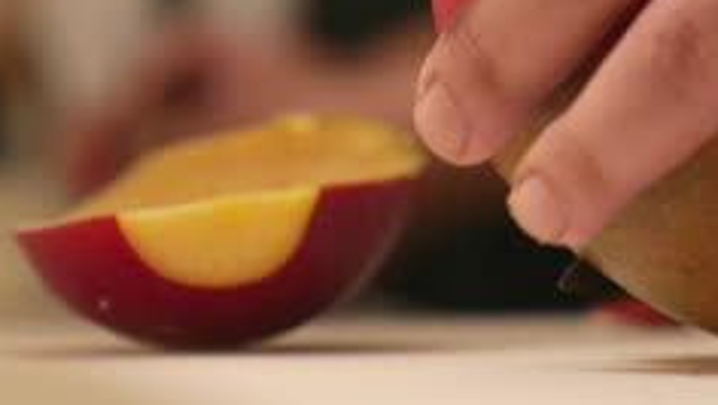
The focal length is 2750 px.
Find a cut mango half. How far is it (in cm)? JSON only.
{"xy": [232, 229], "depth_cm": 63.2}
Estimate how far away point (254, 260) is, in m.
0.637
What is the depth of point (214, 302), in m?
0.635
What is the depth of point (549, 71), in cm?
54.4
